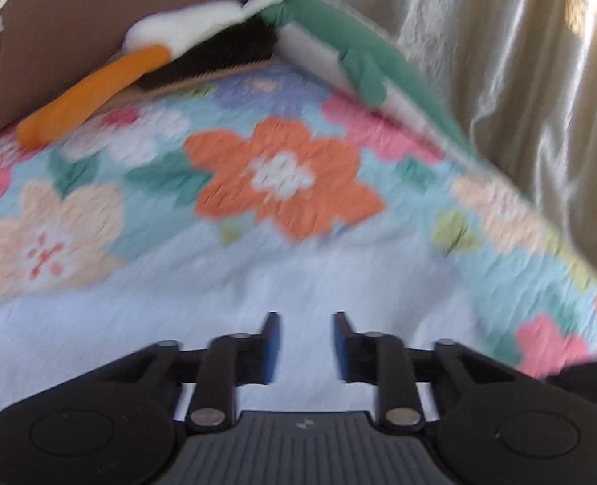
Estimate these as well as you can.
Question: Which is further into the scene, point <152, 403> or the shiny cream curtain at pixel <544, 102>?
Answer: The shiny cream curtain at pixel <544, 102> is more distant.

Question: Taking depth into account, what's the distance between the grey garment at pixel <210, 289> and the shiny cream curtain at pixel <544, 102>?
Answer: approx 63 cm

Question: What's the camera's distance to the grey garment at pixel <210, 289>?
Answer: The camera is 22 cm from the grey garment at pixel <210, 289>.

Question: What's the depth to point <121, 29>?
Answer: It's roughly 27 cm from the lens.

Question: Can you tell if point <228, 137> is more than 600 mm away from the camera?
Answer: Nope.

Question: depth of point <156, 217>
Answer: Its depth is about 26 cm.

